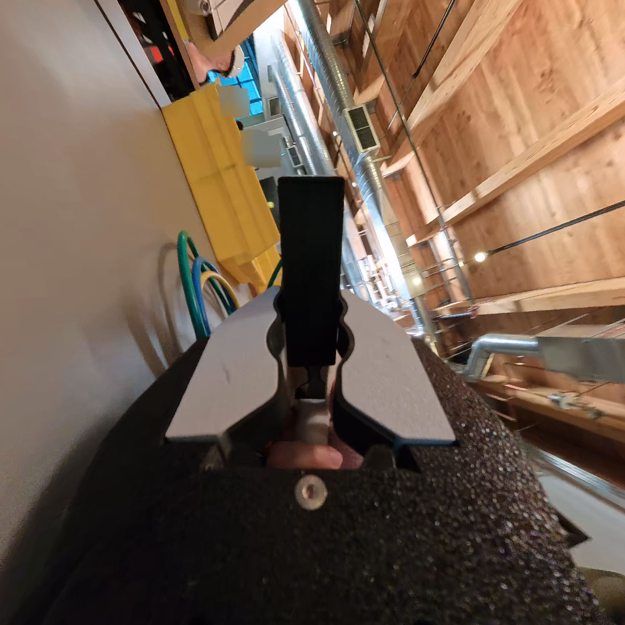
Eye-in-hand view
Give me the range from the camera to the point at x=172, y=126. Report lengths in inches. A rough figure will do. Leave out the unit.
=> 16
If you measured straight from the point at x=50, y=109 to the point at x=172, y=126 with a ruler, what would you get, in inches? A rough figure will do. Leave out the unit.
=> 14
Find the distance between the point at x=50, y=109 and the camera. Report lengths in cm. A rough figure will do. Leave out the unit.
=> 12
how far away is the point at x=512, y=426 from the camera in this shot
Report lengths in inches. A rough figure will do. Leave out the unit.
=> 133
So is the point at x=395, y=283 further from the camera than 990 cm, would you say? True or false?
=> false
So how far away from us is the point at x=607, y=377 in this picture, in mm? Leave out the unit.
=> 1758
